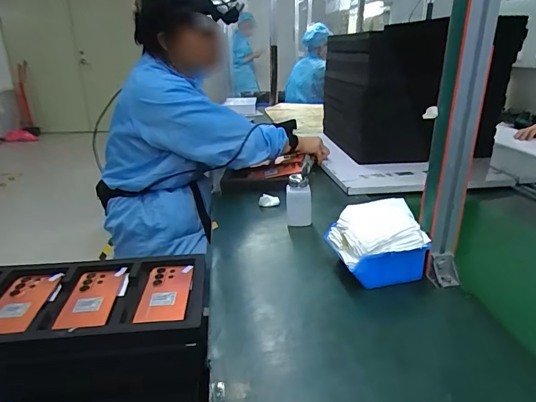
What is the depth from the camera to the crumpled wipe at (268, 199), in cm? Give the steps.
Opposite edges: (259, 199), (279, 204)
Real size parallel to the image plane: about 5.1 cm
Size in pixels = sqrt((279 - 259)^2 + (204 - 199)^2) = 21 px
Focal length: about 380 px
Distance = focal length * real size / size in pixels = 380 * 5.1 / 21 = 92.3 cm
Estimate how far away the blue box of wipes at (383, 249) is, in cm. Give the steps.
Opposite edges: (324, 240), (430, 240)
Real size parallel to the image plane: about 17.1 cm
Size in pixels = 430 - 324 = 106 px
Distance = focal length * real size / size in pixels = 380 * 17.1 / 106 = 61.3 cm
